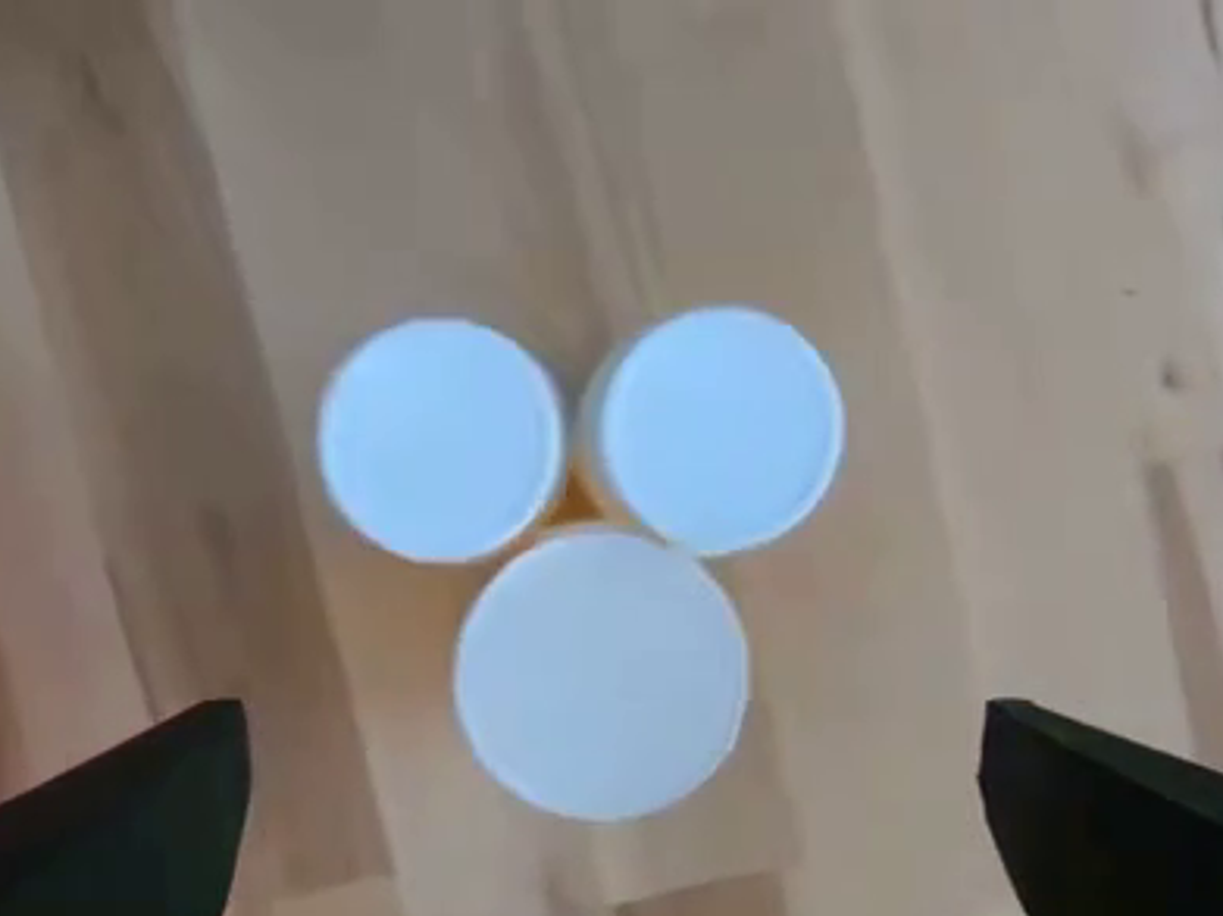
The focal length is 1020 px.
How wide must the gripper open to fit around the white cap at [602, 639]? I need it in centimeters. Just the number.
4.4
